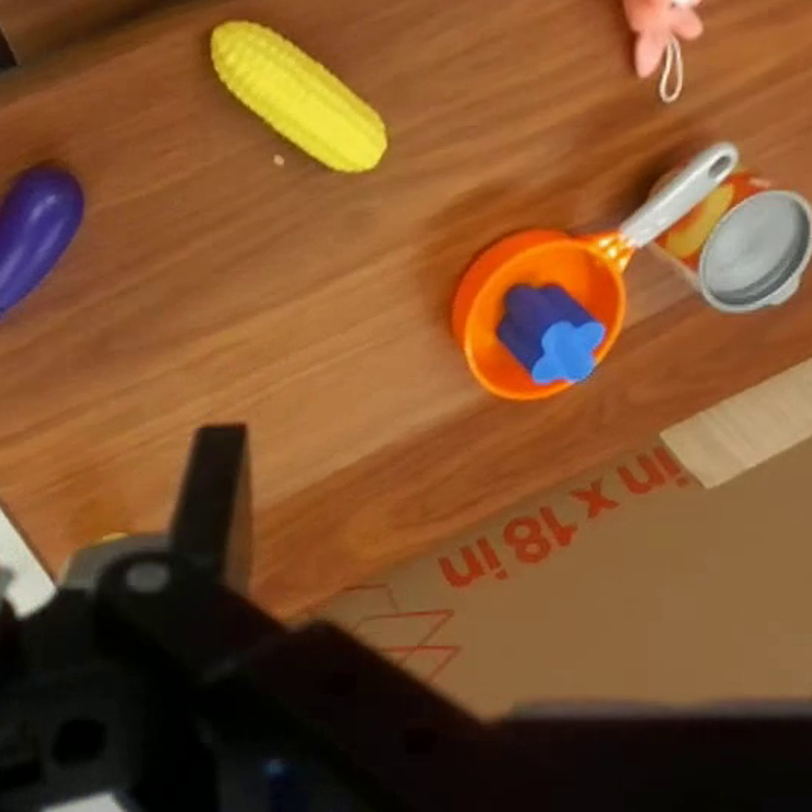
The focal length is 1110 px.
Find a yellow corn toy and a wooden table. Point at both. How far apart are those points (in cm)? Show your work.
Yellow corn toy: pixel (298, 97), depth ≈ 45.0 cm
Wooden table: pixel (298, 313), depth ≈ 54.5 cm
Gap in the image plane ≈ 8.5 cm
Depth gap = 54.5 - 45.0 = 9.5 cm
Straight-line distance = √(gap in the image plane² + depth gap²) = √(8.5² + 9.5²) = 12.7 cm
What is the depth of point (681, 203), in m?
0.504
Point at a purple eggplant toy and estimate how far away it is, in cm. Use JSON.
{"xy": [23, 245], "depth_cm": 46.5}
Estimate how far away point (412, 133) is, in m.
0.511
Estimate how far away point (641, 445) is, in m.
0.657
